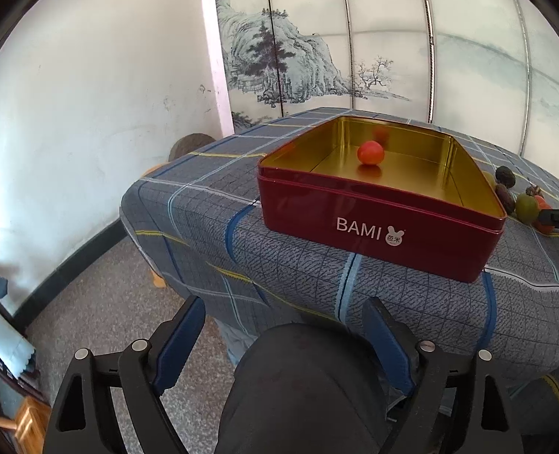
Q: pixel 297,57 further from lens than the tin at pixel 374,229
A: Yes
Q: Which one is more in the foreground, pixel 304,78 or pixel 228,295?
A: Pixel 228,295
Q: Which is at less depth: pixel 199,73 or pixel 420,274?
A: Pixel 420,274
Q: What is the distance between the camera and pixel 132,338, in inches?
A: 28.0 in
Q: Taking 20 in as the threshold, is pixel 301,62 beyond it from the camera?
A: Yes
